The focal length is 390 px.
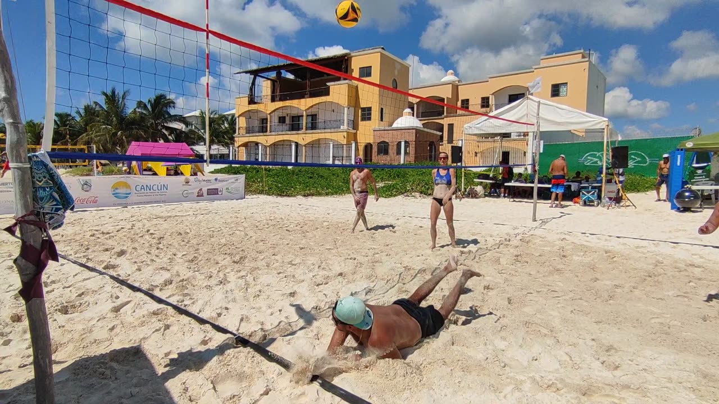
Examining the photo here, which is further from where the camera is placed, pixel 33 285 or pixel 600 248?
pixel 600 248

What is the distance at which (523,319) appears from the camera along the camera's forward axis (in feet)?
9.16

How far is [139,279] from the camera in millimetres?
3604

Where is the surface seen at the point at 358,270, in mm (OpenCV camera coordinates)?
(-14, 694, 3916)

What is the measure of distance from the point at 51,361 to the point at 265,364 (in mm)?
985

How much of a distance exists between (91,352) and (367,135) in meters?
21.4

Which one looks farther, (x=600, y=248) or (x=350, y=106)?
(x=350, y=106)

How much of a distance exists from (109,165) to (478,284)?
80.2 feet

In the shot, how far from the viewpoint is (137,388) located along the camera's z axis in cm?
196

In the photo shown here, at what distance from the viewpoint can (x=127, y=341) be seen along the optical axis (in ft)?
8.00

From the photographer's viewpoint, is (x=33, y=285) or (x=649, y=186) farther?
(x=649, y=186)

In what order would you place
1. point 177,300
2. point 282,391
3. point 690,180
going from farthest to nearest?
point 690,180 → point 177,300 → point 282,391

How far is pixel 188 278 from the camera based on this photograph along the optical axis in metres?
3.65

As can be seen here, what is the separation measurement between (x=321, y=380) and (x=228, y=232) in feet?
14.4

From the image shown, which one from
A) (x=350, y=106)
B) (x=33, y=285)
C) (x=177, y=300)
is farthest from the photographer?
(x=350, y=106)

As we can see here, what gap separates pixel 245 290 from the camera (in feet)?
11.1

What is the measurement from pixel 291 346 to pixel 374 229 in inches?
160

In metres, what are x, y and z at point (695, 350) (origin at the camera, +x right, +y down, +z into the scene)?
(2.03, 0.90, 2.35)

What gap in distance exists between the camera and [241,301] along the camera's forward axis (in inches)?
123

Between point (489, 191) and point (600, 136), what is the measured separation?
1142 cm

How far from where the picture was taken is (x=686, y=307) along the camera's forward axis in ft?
9.98

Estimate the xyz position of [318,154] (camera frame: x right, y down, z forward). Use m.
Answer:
(-2.38, -2.77, 22.69)

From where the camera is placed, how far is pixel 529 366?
2199 millimetres
